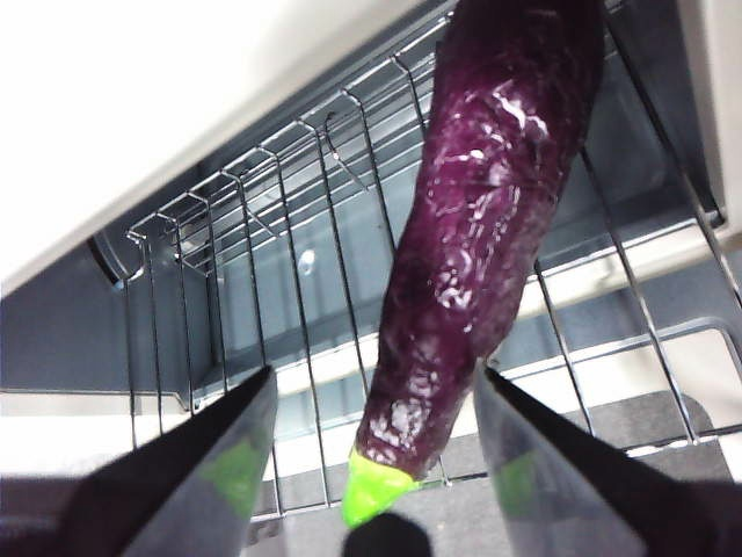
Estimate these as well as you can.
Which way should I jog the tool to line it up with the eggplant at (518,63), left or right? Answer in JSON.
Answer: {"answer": "right"}
